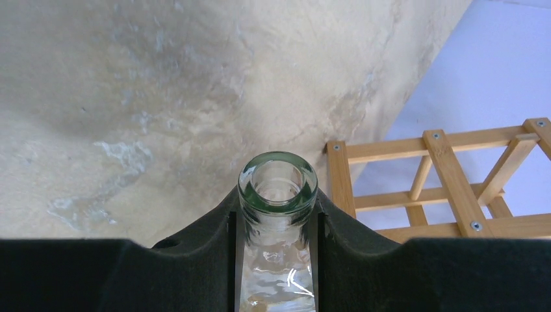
> Say the depth of the spot at <232, 155>. Use centimetres.
Approx. 21.3 centimetres
> how far away is the spot at <311, 25> from the camera in this shot
Use centimetres.
Approx. 20.5 centimetres
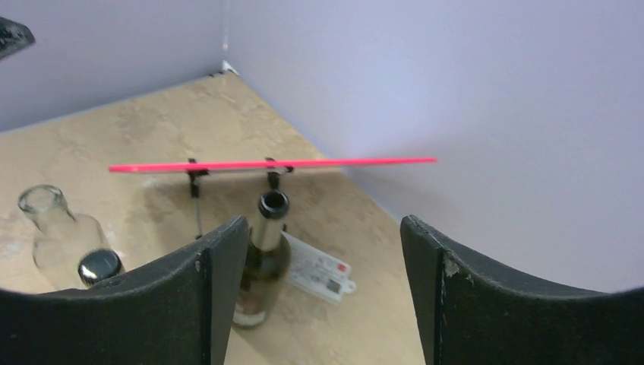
> Say the depth of the spot at <596, 55>. Use centimetres.
Approx. 37.4 centimetres
> how far away is the spot at <363, 246> from the camera in this shot
Use centimetres.
Approx. 64.6 centimetres
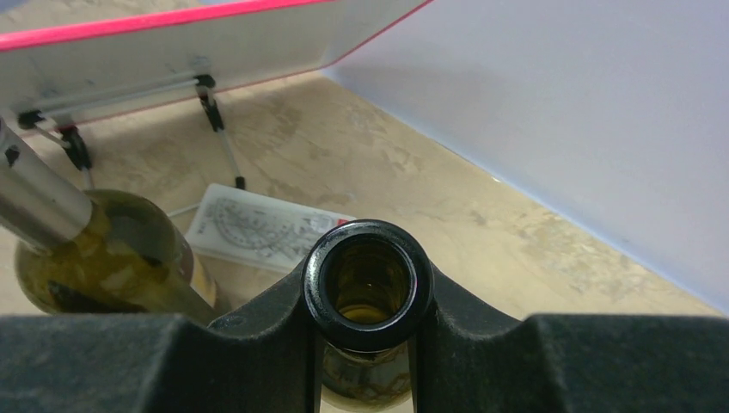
> Say the depth of the spot at <387, 238>. Use centimetres.
Approx. 10.0 centimetres
> how far away is the spot at <553, 169> from the camera in this shot
Use centimetres.
Approx. 43.7 centimetres
